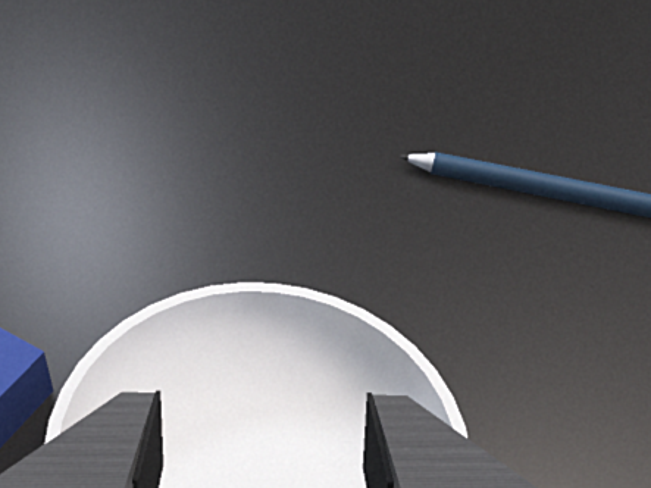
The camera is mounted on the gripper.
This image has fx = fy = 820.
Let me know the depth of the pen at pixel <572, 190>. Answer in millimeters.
300 mm
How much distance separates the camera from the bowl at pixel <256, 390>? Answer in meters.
0.226 m
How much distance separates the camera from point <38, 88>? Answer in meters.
0.325 m
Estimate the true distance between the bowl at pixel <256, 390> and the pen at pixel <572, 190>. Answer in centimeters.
14.1 cm
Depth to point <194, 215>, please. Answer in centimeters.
28.2 cm
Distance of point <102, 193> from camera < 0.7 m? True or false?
true
